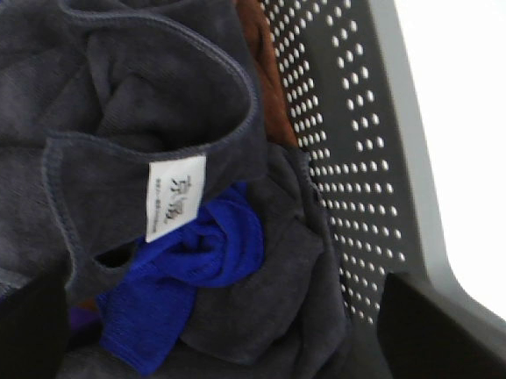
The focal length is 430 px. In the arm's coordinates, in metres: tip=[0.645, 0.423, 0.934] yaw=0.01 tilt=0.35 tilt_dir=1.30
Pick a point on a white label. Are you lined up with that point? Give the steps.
White label: at (175, 195)
Spot straight below the gripper: (195, 238)
Gap right in the picture ≈ -0.014 m
Gap up in the picture ≈ 0.028 m
Picture right, in the arm's axes = (cos(yaw), sin(yaw)) = (cos(0.01), sin(0.01)) = (1.000, 0.010)
Picture up, in the arm's axes = (-sin(yaw), cos(yaw)) = (-0.010, 1.000)
Move = gap right × picture right + gap up × picture up = -0.014 × (1.000, 0.010) + 0.028 × (-0.010, 1.000) = (-0.014, 0.028) m
New position = tip + move = (0.645, 0.423) + (-0.014, 0.028) = (0.631, 0.451) m
Length of the move = √((-0.014)² + 0.028²) = 0.031 m
Lined up (within 0.02 m)? 0.031 ≥ 0.02, so no
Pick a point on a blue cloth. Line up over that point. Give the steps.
Blue cloth: at (181, 272)
Spot straight below the gripper: (195, 238)
Gap right in the picture ≈ -0.008 m
Gap up in the picture ≈ -0.020 m
Picture right, in the arm's axes = (cos(yaw), sin(yaw)) = (cos(0.01), sin(0.01)) = (1.000, 0.010)
Picture up, in the arm's axes = (-sin(yaw), cos(yaw)) = (-0.010, 1.000)
Move = gap right × picture right + gap up × picture up = -0.008 × (1.000, 0.010) + (-0.020) × (-0.010, 1.000) = (-0.008, -0.020) m
New position = tip + move = (0.645, 0.423) + (-0.008, -0.020) = (0.637, 0.403) m
Length of the move = √((-0.008)² + (-0.020)²) = 0.022 m
Lined up before the move (within 0.02 m)? 0.022 ≥ 0.02, so no
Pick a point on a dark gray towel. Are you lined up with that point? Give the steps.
Dark gray towel: at (119, 96)
Spot straight below the gripper: (195, 238)
Gap right in the picture ≈ -0.040 m
Gap up in the picture ≈ 0.074 m
Picture right, in the arm's axes = (cos(yaw), sin(yaw)) = (cos(0.01), sin(0.01)) = (1.000, 0.010)
Picture up, in the arm's axes = (-sin(yaw), cos(yaw)) = (-0.010, 1.000)
Move = gap right × picture right + gap up × picture up = -0.040 × (1.000, 0.010) + 0.074 × (-0.010, 1.000) = (-0.041, 0.074) m
New position = tip + move = (0.645, 0.423) + (-0.041, 0.074) = (0.604, 0.497) m
Length of the move = √((-0.041)² + 0.074²) = 0.085 m
Lined up (within 0.02 m)? 0.085 ≥ 0.02, so no
